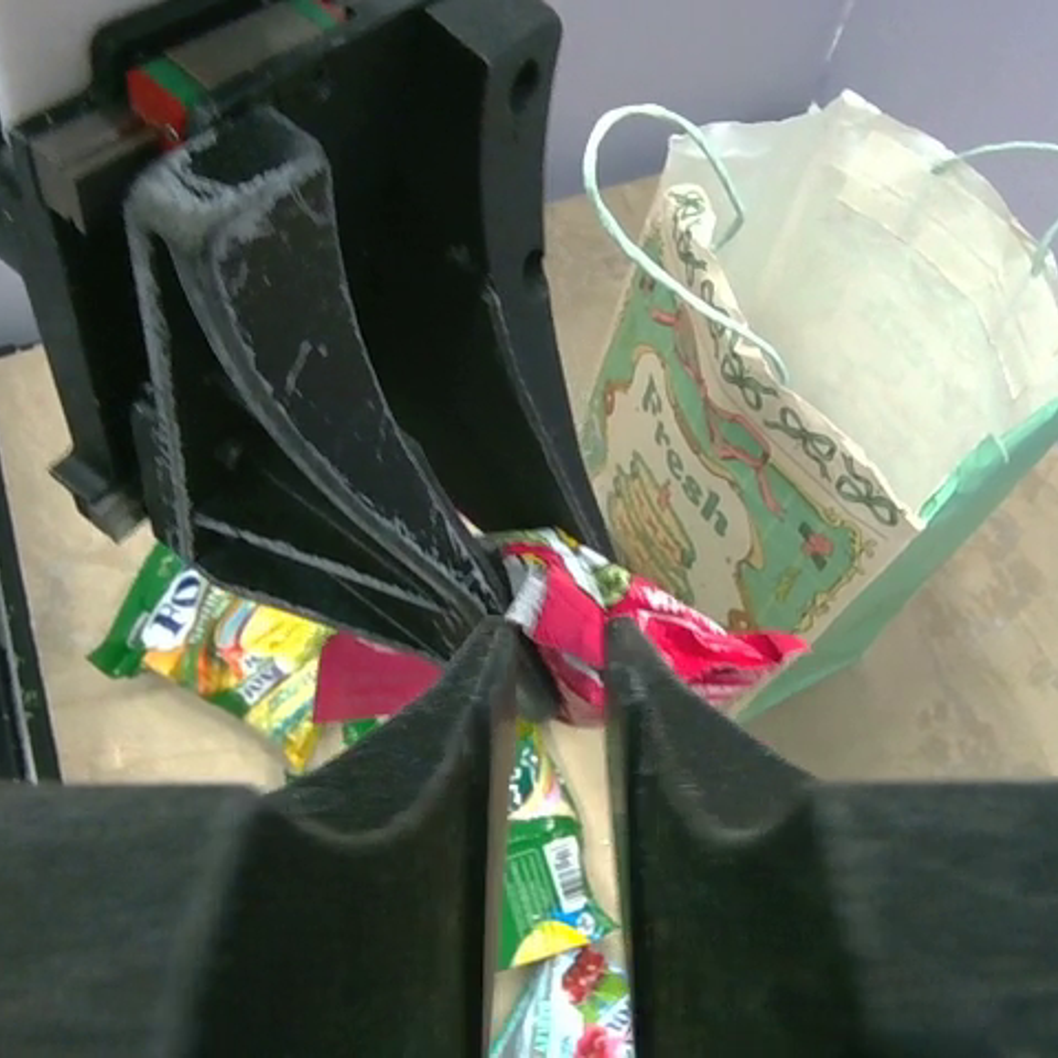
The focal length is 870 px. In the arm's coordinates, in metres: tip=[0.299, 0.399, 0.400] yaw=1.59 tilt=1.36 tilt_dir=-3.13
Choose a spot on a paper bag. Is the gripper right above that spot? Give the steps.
Paper bag: at (794, 505)
Going straight down, the gripper lands at: (557, 641)
Offset right in the picture ~ 0.102 m
Offset up in the picture ~ 0.116 m
Picture right, in the arm's axes = (cos(yaw), sin(yaw)) = (cos(1.59), sin(1.59)) = (-0.019, 1.000)
Picture up, in the arm's axes = (-sin(yaw), cos(yaw)) = (-1.000, -0.019)
Move = offset right * picture right + offset up * picture up = 0.102 * (-0.019, 1.000) + 0.116 * (-1.000, -0.019) = (-0.118, 0.100) m
Goal = tip + move = (0.299, 0.399) + (-0.118, 0.100) = (0.181, 0.499) m
Distance to move = sqrt((-0.118)**2 + 0.100**2) = 0.155 m
Lined up (within 0.02 m)? 0.155 >= 0.02, so no
